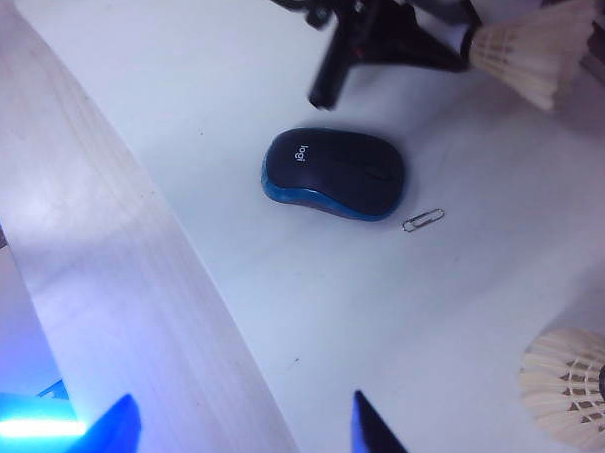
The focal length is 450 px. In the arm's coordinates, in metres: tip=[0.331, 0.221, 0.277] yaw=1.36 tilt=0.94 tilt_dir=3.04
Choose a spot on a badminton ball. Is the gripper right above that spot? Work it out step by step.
Badminton ball: at (563, 363)
Where the gripper would land: (324, 403)
Gap right in the image ≈ 0.124 m
Gap up in the image ≈ 0.021 m
Image right, in the arm's axes = (cos(yaw), sin(yaw)) = (cos(1.36), sin(1.36)) = (0.209, 0.978)
Image up, in the arm's axes = (-sin(yaw), cos(yaw)) = (-0.978, 0.209)
Move = gap right × image right + gap up × image up = 0.124 × (0.209, 0.978) + 0.021 × (-0.978, 0.209) = (0.005, 0.126) m
New position = tip + move = (0.331, 0.221) + (0.005, 0.126) = (0.336, 0.347) m
Distance to move = √(0.005² + 0.126²) = 0.126 m
Lined up (within 0.02 m)? 0.126 ≥ 0.02, so no
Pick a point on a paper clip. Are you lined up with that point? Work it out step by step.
Paper clip: at (435, 215)
Where the gripper would land: (324, 403)
Gap right in the image ≈ 0.075 m
Gap up in the image ≈ 0.117 m
Image right, in the arm's axes = (cos(yaw), sin(yaw)) = (cos(1.36), sin(1.36)) = (0.209, 0.978)
Image up, in the arm's axes = (-sin(yaw), cos(yaw)) = (-0.978, 0.209)
Move = gap right × image right + gap up × image up = 0.075 × (0.209, 0.978) + 0.117 × (-0.978, 0.209) = (-0.099, 0.098) m
New position = tip + move = (0.331, 0.221) + (-0.099, 0.098) = (0.232, 0.319) m
Distance to move = √((-0.099)² + 0.098²) = 0.139 m
Lined up (within 0.02 m)? 0.139 ≥ 0.02, so no
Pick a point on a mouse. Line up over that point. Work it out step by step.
Mouse: at (337, 172)
Where the gripper would land: (324, 403)
Gap right in the image ≈ 0.012 m
Gap up in the image ≈ 0.135 m
Image right, in the arm's axes = (cos(yaw), sin(yaw)) = (cos(1.36), sin(1.36)) = (0.209, 0.978)
Image up, in the arm's axes = (-sin(yaw), cos(yaw)) = (-0.978, 0.209)
Move = gap right × image right + gap up × image up = 0.012 × (0.209, 0.978) + 0.135 × (-0.978, 0.209) = (-0.130, 0.040) m
New position = tip + move = (0.331, 0.221) + (-0.130, 0.040) = (0.201, 0.261) m
Distance to move = √((-0.130)² + 0.040²) = 0.136 m
Lined up already (within 0.02 m)? 0.136 ≥ 0.02, so no
